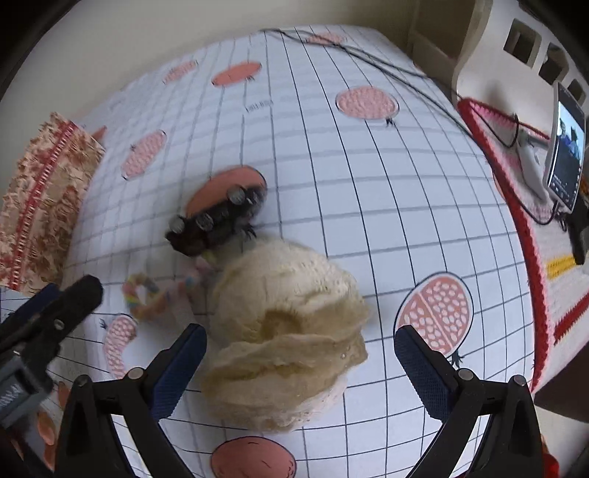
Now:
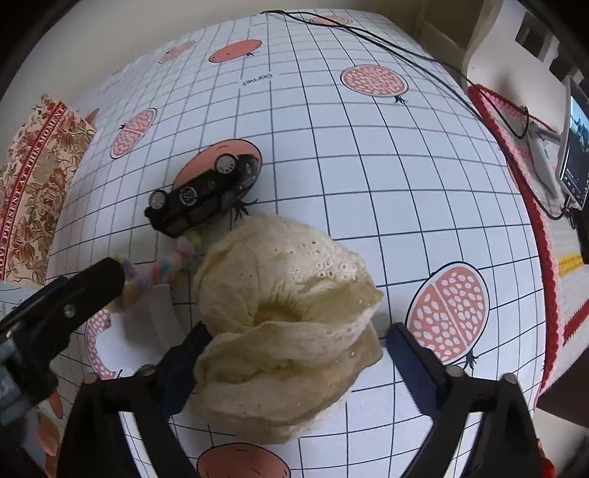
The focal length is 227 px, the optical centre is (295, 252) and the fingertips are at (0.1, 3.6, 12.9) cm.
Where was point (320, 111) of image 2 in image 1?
[317, 137]
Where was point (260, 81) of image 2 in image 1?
[261, 106]
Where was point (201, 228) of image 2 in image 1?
[216, 248]
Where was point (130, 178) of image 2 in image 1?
[144, 198]
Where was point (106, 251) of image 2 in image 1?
[125, 267]
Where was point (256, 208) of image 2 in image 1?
[262, 229]
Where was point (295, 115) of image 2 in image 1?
[294, 141]
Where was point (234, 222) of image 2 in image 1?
[245, 243]
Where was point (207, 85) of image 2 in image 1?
[212, 109]
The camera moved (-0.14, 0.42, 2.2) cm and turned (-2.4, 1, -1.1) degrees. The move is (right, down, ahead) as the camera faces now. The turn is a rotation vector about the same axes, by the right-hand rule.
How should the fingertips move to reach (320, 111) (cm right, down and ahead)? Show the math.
In image 1: (317, 137)
Lens distortion: too large to triangulate
Estimated depth ≈ 15.6 cm
Right of the camera ≈ 2.0 cm
Down from the camera ≈ -11.4 cm
From the fingertips = (right, down, depth) - fingertips = (2.0, -11.4, 15.6) - (0.1, 3.6, 12.9) = (1.9, -15.0, 2.7) cm
Between the fingers? no
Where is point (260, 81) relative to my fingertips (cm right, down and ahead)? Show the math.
In image 1: (261, 106)
Lens distortion: too large to triangulate
Estimated depth ≈ 17.0 cm
Right of the camera ≈ -3.4 cm
Down from the camera ≈ -16.6 cm
From the fingertips = (right, down, depth) - fingertips = (-3.4, -16.6, 17.0) - (0.1, 3.6, 12.9) = (-3.5, -20.2, 4.1) cm
Between the fingers? no
